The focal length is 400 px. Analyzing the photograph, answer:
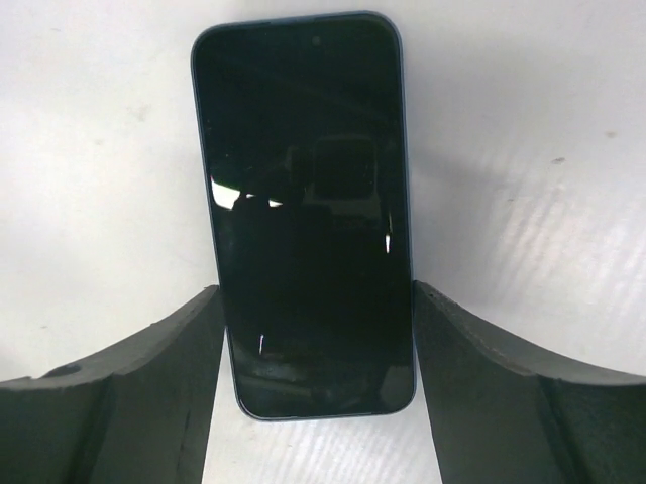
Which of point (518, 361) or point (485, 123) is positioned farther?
point (485, 123)

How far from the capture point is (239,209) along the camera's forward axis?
13.9 centimetres

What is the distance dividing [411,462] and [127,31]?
8.46 inches

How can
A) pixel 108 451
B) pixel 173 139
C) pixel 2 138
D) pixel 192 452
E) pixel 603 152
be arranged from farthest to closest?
pixel 2 138
pixel 173 139
pixel 603 152
pixel 192 452
pixel 108 451

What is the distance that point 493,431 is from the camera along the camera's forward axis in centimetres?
7.9

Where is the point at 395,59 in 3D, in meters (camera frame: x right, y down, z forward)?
(0.023, -0.061, 0.128)

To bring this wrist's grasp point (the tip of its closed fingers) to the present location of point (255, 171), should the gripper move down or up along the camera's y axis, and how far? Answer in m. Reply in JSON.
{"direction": "up", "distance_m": 0.044}

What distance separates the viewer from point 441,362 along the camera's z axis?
0.113 m

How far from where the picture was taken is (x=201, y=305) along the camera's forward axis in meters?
0.121

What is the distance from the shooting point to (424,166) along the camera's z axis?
142 mm

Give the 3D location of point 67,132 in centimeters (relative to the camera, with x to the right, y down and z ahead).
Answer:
(-11.7, -5.2, 17.7)

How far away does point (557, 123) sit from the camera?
129 mm

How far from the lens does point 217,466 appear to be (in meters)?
0.191

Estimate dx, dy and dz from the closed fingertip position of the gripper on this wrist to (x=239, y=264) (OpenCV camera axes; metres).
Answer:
(-0.029, -0.011, -0.008)

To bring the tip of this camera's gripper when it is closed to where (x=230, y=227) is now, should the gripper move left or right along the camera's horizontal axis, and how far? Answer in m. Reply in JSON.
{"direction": "left", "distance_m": 0.032}

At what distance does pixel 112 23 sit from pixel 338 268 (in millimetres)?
139

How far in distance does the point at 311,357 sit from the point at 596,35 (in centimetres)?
14.2

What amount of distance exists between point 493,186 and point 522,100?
0.096 feet

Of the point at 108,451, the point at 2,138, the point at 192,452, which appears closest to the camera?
the point at 108,451

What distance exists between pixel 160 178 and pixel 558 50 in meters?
0.156

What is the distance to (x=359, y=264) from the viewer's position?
0.139 metres

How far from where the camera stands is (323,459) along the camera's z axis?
0.575 feet

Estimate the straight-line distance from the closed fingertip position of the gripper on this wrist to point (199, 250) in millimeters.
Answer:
59

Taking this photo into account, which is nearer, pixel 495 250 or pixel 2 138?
pixel 495 250

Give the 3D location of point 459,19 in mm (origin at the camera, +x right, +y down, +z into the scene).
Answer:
(45, -76, 131)

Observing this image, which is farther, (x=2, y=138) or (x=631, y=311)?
(x=2, y=138)

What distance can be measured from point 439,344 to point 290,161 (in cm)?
7.6
